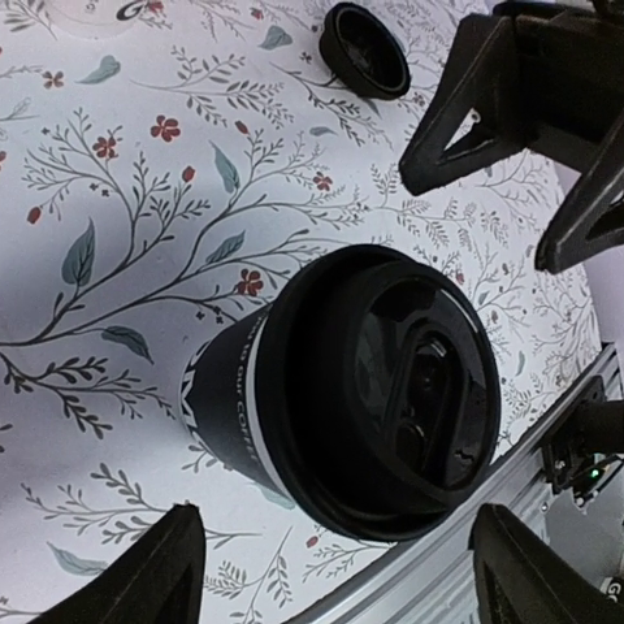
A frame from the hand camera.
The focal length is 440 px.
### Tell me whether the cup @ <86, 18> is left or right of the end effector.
Easy: left.

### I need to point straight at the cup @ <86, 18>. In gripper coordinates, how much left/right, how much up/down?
Move 13.0 cm to the left and 14.7 cm up.

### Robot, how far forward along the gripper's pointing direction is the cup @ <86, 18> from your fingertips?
About 15.3 cm.

